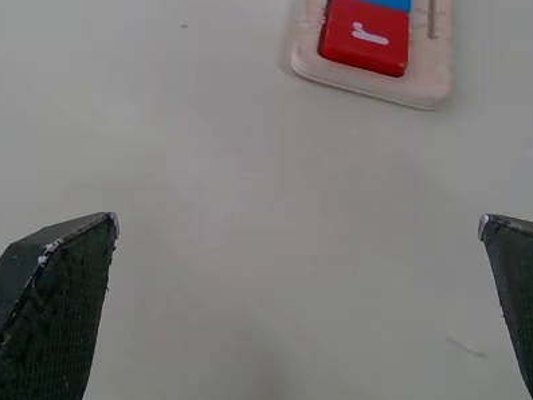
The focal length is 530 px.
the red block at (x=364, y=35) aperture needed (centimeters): 3.2
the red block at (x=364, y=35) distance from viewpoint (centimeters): 19.1
